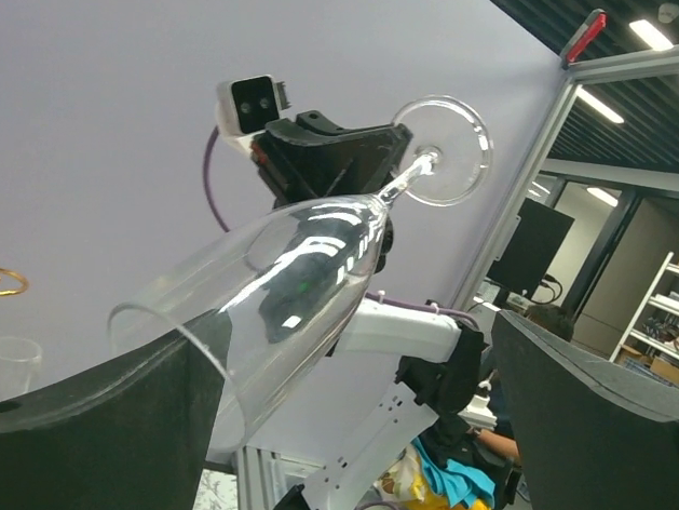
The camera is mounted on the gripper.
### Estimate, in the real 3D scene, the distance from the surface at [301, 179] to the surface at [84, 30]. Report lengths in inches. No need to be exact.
Roughly 21 inches.

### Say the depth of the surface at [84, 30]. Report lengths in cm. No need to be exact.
Roughly 67 centimetres.

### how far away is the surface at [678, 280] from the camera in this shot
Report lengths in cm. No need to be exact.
Roughly 387 centimetres.

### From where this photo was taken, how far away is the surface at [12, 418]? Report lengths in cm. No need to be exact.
Roughly 7 centimetres.

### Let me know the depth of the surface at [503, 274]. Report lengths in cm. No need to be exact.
Roughly 104 centimetres.

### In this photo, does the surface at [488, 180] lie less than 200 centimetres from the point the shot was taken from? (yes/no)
Yes.

